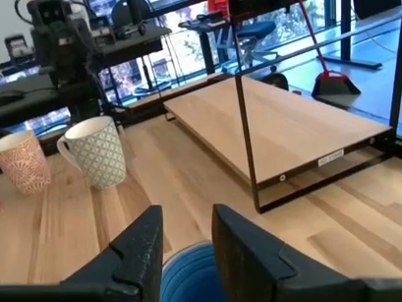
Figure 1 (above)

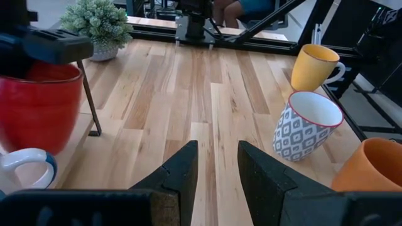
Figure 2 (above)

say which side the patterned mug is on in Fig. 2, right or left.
right
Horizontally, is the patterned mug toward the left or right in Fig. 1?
left
